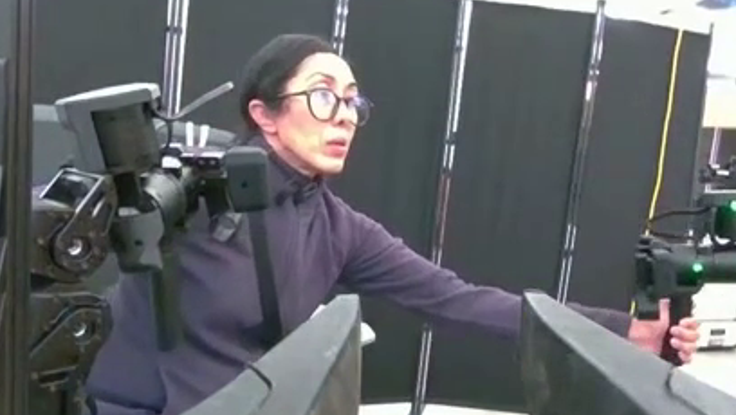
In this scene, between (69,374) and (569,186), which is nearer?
(69,374)

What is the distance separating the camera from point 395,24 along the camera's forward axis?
2101 millimetres

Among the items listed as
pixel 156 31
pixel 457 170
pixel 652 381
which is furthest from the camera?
pixel 457 170

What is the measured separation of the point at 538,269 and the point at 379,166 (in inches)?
30.80

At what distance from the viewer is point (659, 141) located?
2343 millimetres

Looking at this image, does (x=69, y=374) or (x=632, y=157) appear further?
(x=632, y=157)

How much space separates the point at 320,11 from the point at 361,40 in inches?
6.84

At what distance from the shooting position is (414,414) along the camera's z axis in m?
2.176

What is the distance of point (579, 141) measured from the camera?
230.0cm

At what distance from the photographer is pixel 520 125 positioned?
7.454 feet

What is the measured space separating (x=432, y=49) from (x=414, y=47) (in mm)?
73

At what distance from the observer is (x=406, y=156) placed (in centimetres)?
217.8

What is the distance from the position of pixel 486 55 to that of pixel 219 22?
0.987m

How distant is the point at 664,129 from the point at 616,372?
8.465ft

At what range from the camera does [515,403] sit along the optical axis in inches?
90.16

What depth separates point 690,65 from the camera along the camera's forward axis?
2.323 metres

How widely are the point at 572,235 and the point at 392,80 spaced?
962mm

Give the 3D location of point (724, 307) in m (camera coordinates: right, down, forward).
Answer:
(2.070, 0.582, 3.294)

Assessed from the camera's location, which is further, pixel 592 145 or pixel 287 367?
pixel 592 145

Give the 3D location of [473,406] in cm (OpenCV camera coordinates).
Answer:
(41.7, 78.8, 226.7)

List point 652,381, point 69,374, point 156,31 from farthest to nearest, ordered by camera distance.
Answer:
point 156,31
point 69,374
point 652,381

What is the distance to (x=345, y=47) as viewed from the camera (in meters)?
2.056

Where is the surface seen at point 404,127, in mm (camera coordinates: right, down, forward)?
(138, -297, 2163)
